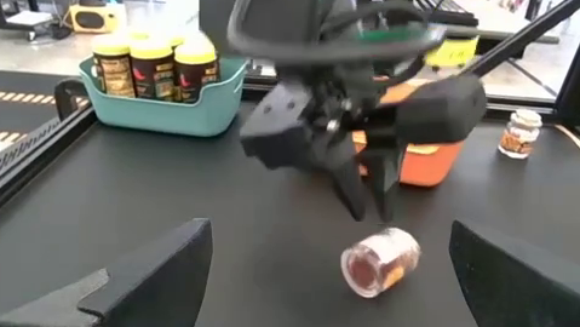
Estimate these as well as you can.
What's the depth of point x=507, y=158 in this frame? 53.4 cm
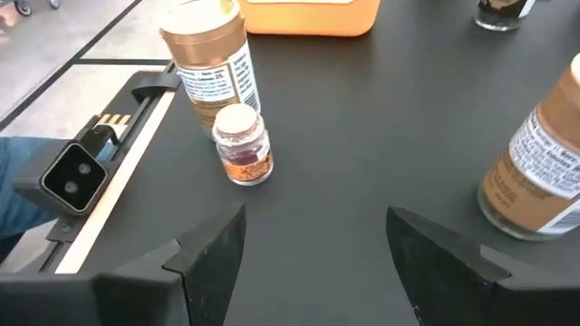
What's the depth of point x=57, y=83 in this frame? 185.6 cm
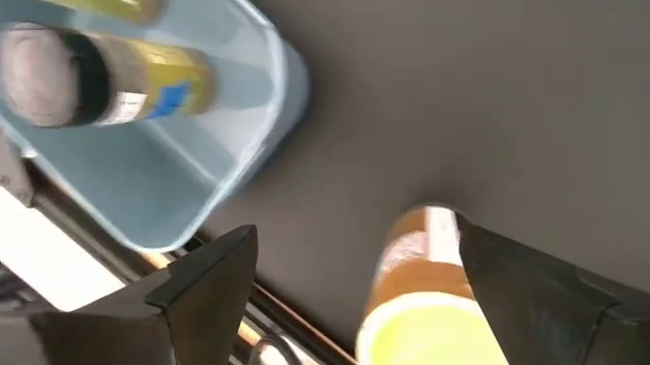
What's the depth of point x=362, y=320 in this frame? 25.9 cm
